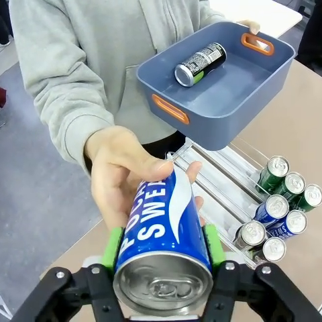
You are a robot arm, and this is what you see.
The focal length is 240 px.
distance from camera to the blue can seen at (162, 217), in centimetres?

12.2 centimetres

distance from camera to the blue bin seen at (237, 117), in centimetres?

36.0 centimetres

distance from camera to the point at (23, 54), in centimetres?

36.7 centimetres

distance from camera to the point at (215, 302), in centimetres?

7.8 centimetres

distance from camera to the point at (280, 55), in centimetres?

43.0 centimetres

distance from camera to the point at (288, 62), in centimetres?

37.5 centimetres

